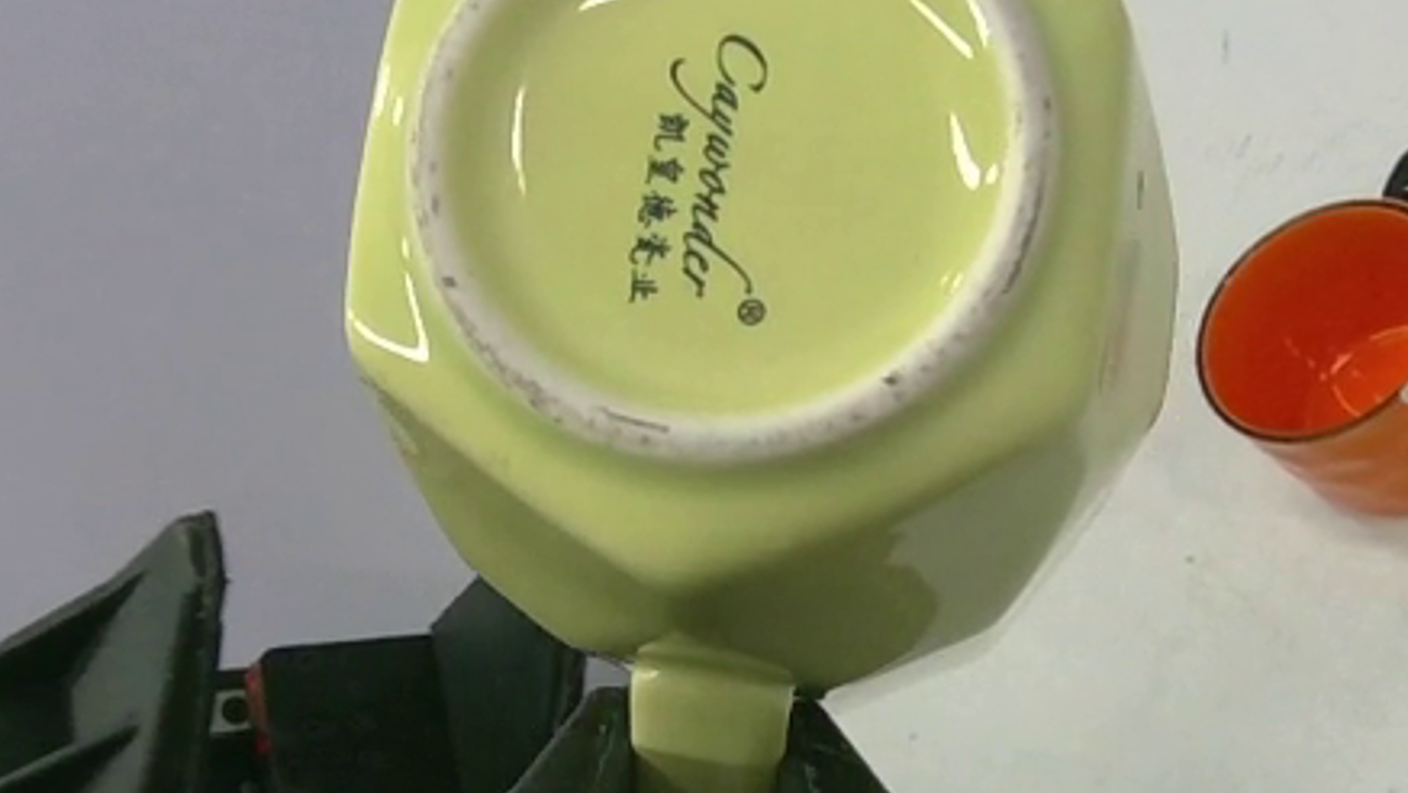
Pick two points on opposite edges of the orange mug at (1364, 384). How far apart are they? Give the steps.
Actual size ≈ 11.2 cm
Endpoints: (1322, 207), (1395, 514)
Apparent size = √((1395 − 1322)² + (514 − 207)²) = 316 px
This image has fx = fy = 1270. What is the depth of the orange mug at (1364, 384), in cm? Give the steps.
Depth = focal length × actual size ÷ apparent size = 1270 × 11.2 ÷ 316 = 45.0 cm
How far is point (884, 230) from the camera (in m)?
0.098
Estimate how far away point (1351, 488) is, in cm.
44.8
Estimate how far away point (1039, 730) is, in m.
0.549
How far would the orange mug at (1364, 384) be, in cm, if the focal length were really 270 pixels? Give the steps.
Depth = focal length × actual size ÷ apparent size = 270 × 11.2 ÷ 316 = 9.6 cm
